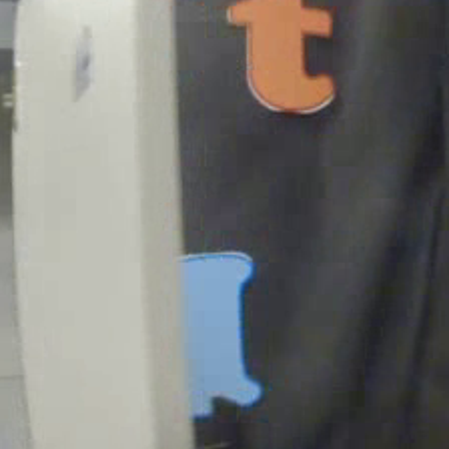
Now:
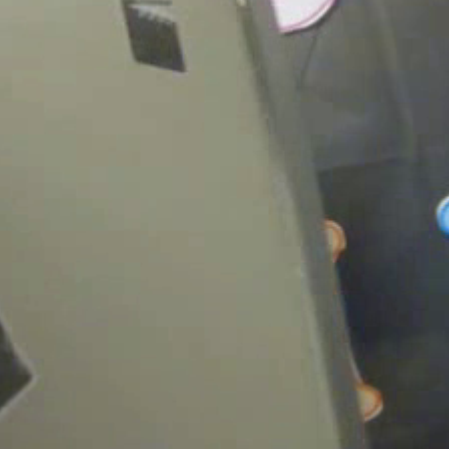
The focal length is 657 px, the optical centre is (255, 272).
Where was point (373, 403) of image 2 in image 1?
hidden
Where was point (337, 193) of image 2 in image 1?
hidden
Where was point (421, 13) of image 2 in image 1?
[179, 110]
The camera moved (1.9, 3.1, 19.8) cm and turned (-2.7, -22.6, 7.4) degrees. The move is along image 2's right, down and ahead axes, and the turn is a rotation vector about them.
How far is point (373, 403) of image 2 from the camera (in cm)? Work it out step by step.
Match in image 1: hidden, so can't triangulate
Depth ≈ 79.3 cm
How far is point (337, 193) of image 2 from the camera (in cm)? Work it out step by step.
Match in image 1: hidden, so can't triangulate
Depth ≈ 77.0 cm
